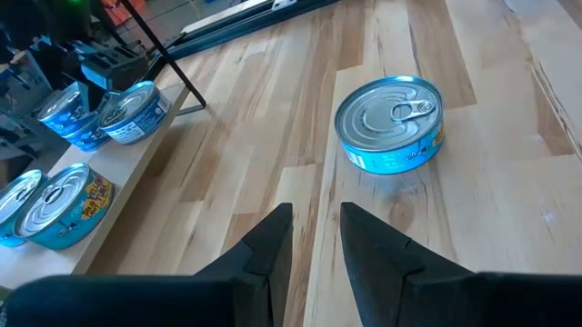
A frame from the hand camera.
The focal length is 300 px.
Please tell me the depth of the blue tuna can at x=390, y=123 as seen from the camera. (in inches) around 9.0 inches
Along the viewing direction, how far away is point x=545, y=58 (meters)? around 0.248 meters
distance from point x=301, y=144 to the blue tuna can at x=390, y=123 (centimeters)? around 10.2 centimeters
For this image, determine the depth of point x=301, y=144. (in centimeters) around 30.5 centimeters
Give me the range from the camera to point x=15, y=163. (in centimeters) around 321.8 centimeters
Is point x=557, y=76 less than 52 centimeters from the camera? yes
